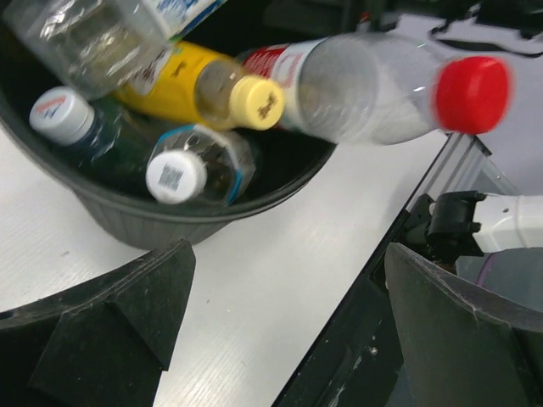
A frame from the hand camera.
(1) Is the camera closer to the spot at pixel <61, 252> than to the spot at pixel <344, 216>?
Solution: Yes.
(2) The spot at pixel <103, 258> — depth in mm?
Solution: 443
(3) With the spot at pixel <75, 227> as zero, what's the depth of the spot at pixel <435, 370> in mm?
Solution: -355
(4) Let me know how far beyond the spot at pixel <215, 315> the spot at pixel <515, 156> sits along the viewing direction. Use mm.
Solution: 239
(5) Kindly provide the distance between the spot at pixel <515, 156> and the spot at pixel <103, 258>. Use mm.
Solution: 753
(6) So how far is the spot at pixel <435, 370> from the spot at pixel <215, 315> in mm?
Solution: 404
